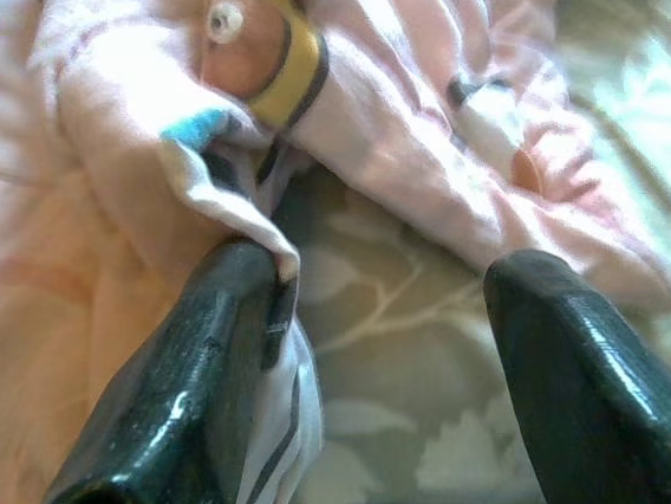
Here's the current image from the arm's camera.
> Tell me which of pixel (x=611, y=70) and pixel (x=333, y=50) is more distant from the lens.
pixel (x=611, y=70)
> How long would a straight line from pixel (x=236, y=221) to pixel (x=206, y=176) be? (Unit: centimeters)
about 1.3 cm
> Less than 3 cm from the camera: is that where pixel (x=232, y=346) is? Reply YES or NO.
NO
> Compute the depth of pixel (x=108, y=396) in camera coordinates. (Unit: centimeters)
about 6.2 cm
